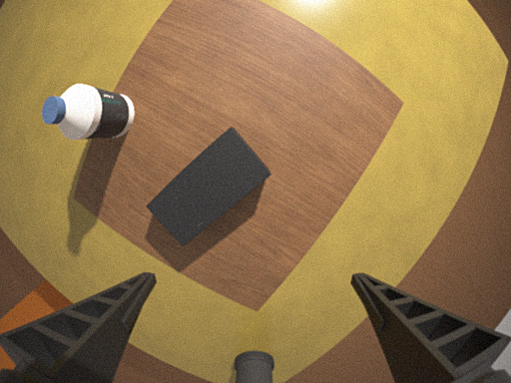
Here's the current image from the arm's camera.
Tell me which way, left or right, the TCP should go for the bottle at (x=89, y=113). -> left
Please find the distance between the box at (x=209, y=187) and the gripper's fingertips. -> about 21.1 centimetres
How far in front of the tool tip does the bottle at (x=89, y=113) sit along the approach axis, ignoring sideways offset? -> about 14.5 centimetres
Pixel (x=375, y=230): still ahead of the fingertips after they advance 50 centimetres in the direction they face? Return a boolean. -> false
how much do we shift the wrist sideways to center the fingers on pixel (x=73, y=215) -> left: 34.1 centimetres
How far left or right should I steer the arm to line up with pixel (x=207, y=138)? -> left: 6.5 centimetres
